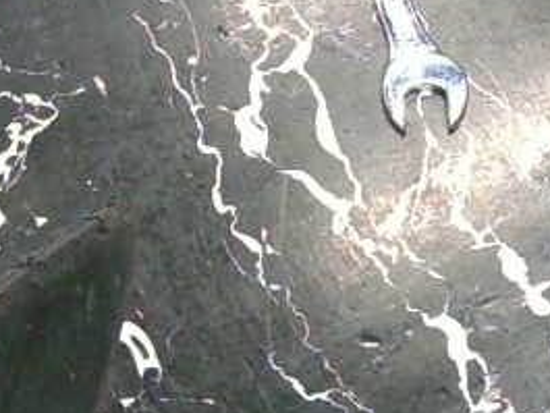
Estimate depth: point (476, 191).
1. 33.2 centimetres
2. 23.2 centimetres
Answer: 1.
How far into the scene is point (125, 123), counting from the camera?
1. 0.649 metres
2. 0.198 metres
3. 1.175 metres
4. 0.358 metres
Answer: 4.
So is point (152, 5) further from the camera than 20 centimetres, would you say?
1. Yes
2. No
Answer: 1.
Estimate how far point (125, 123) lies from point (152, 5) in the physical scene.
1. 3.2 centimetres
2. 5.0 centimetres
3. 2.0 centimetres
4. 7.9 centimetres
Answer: 2.
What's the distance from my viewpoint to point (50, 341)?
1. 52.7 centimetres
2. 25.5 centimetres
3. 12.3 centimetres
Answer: 3.
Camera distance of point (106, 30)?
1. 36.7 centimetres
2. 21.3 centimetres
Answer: 1.
